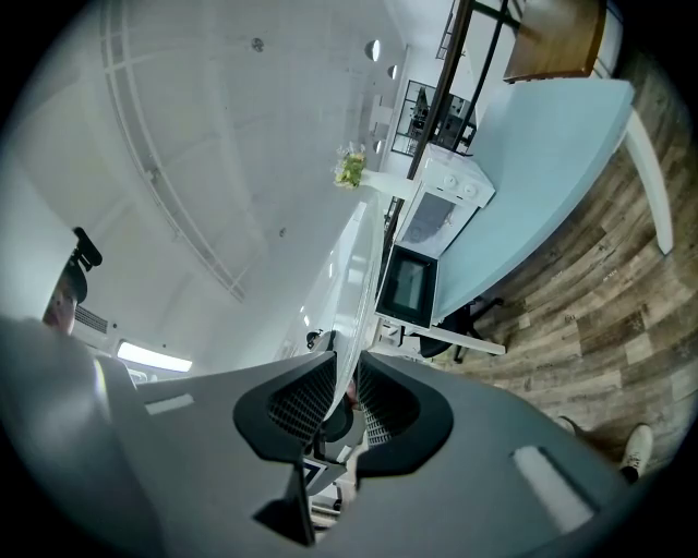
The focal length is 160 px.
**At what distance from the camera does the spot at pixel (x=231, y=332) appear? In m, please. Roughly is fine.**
about 2.9 metres

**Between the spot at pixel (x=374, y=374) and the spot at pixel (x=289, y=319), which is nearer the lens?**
the spot at pixel (x=374, y=374)

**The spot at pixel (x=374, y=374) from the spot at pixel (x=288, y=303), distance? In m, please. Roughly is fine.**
about 4.2 metres

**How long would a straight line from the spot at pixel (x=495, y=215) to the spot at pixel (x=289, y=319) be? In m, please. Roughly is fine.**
about 4.3 metres

